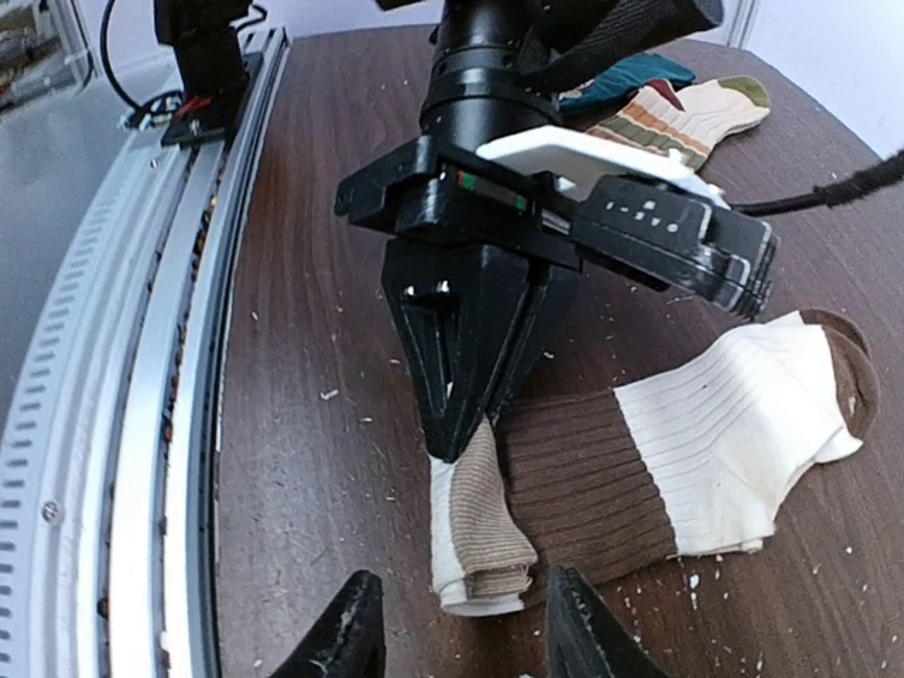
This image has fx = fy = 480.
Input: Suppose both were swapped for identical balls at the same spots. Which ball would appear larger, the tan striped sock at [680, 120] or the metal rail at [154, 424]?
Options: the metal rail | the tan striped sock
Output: the metal rail
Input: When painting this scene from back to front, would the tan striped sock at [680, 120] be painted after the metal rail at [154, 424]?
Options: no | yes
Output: no
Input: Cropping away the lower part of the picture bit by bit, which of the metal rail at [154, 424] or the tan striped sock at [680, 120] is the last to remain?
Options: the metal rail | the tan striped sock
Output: the tan striped sock
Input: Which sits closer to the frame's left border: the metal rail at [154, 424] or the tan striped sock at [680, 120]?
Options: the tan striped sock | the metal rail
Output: the metal rail
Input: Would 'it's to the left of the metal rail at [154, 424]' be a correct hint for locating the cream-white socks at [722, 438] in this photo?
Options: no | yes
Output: no
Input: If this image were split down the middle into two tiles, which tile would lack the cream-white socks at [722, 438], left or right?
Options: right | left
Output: left
